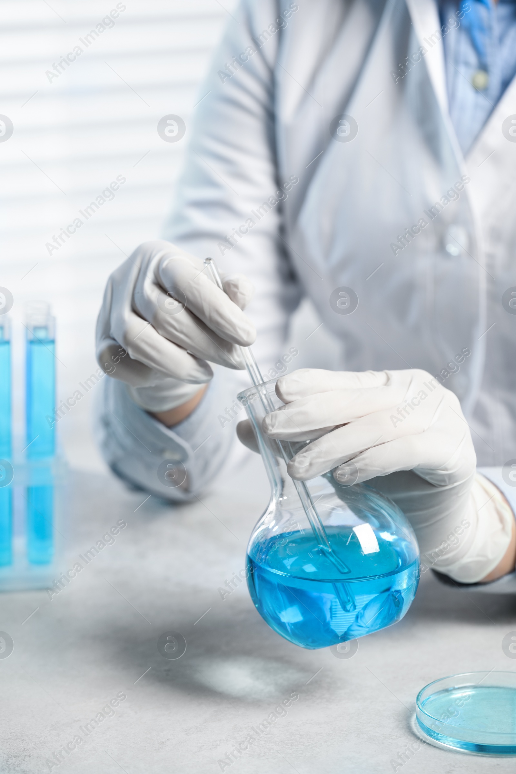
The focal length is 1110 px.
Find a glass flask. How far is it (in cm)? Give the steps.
Location: (326, 550)
Edges: (247, 389), (366, 633)
Size in pixels = √((366 - 247)² + (633 - 389)²) = 271 px
Real size ≈ 12.9 cm
Depth = focal length · real size / size in pixels = 1110 · 12.9 / 271 = 52.8 cm
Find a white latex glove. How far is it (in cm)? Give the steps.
Location: (169, 324)
Edges: (134, 399), (200, 261)
Size in pixels = √((200 - 134)² + (399 - 261)²) = 153 px
Real size ≈ 8.2 cm
Depth = focal length · real size / size in pixels = 1110 · 8.2 / 153 = 59.5 cm
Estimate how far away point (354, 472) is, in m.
0.55
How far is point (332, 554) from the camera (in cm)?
52.3
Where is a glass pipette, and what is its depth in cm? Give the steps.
Location: (288, 456)
Edges: (207, 258), (353, 610)
Size in pixels = √((353 - 207)² + (610 - 258)²) = 381 px
Real size ≈ 18.6 cm
Depth = focal length · real size / size in pixels = 1110 · 18.6 / 381 = 54.2 cm
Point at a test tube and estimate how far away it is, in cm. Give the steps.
Location: (39, 427)
Edges: (39, 302), (39, 562)
Size in pixels = 562 - 302 = 260 px
Real size ≈ 15.6 cm
Depth = focal length · real size / size in pixels = 1110 · 15.6 / 260 = 66.6 cm
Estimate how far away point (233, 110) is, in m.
0.84
